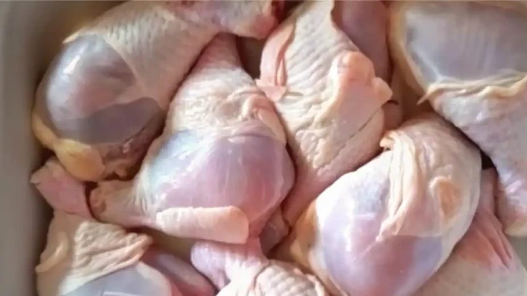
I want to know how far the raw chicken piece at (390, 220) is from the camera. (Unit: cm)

Approx. 54.3 cm.

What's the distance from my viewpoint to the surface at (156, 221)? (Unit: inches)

Approx. 22.5 in.

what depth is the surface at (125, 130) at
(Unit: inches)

Approx. 22.6 in.

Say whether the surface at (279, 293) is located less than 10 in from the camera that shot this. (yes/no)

No.

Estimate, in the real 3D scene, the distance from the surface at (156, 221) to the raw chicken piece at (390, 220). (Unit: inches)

Approx. 4.7 in.

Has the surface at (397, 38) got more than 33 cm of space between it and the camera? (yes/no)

Yes.

